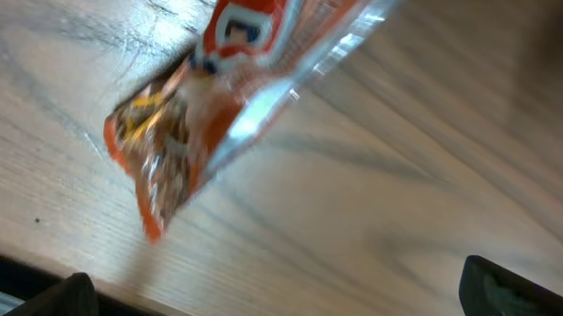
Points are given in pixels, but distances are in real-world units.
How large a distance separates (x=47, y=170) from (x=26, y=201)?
0.108ft

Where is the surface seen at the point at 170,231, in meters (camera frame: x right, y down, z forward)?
(-0.060, 0.039, 0.191)

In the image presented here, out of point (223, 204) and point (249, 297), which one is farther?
point (249, 297)

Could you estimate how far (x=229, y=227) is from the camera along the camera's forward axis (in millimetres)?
184

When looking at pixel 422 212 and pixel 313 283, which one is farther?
pixel 313 283

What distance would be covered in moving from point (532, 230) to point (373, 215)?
7.1 cm

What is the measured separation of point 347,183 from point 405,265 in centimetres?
6.5

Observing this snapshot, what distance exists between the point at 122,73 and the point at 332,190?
9.9 centimetres

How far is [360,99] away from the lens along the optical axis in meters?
0.133

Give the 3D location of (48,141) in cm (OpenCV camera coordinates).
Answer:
(-10.7, -0.8, 16.0)

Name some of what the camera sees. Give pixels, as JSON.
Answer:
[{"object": "packet", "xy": [208, 103]}]

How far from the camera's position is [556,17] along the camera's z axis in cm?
11.1

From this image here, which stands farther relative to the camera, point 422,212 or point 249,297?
point 249,297

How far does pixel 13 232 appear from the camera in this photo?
0.206 metres

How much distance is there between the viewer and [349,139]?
0.144 m

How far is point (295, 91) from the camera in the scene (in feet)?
0.438

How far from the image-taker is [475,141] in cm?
13.9

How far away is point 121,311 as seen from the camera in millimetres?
247
